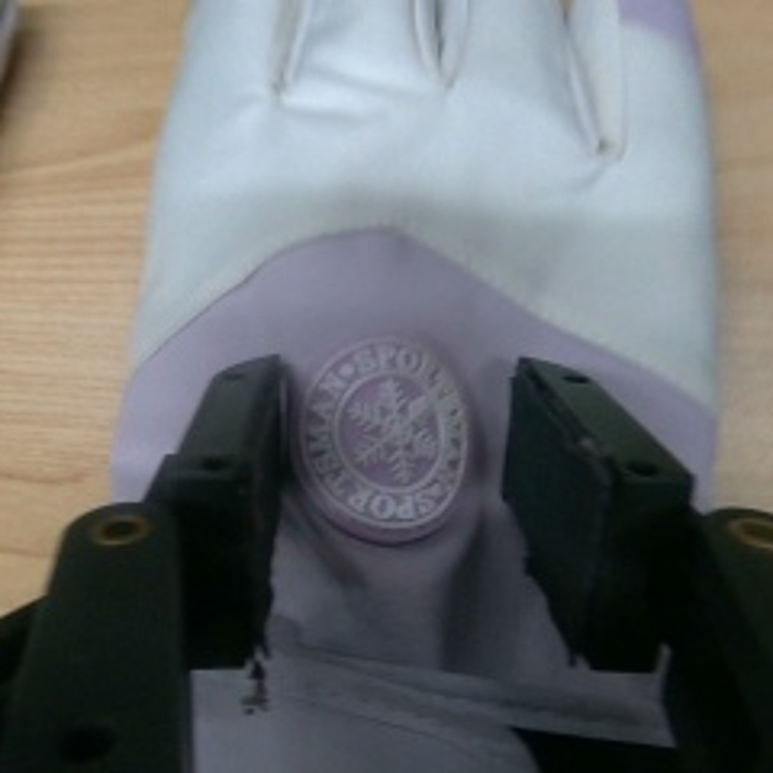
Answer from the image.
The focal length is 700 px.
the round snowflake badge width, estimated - 23 mm
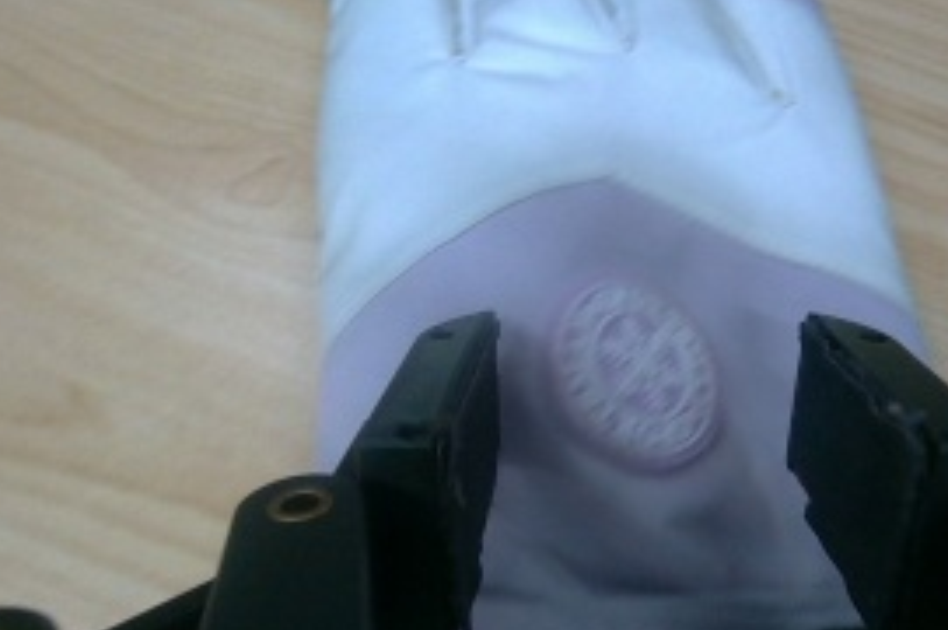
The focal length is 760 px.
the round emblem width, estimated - 23 mm
